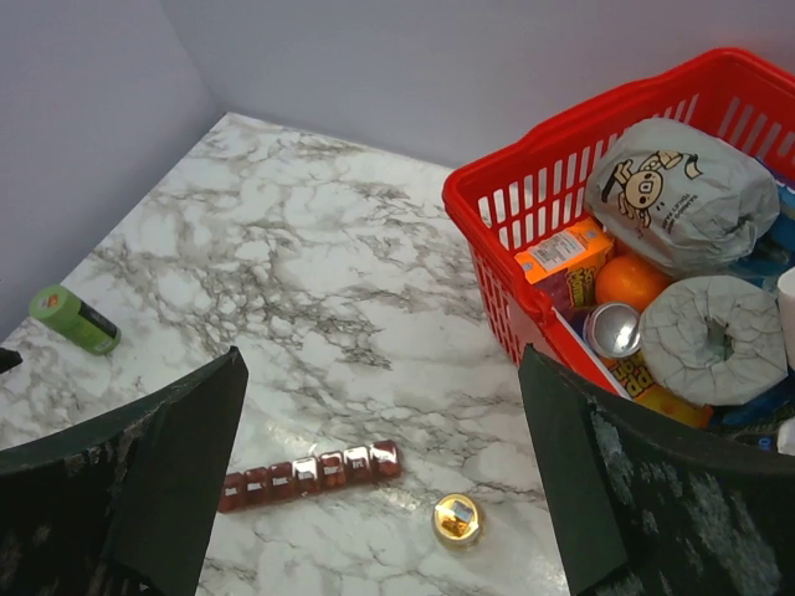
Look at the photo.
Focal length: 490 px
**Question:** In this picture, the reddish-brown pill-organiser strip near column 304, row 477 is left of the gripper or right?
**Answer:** Easy: left.

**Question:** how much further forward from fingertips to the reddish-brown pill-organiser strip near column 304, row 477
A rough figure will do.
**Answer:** I'd say 11 centimeters.

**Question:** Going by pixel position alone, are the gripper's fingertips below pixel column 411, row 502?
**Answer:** No.

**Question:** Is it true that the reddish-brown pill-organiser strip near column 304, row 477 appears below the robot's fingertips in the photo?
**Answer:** Yes.

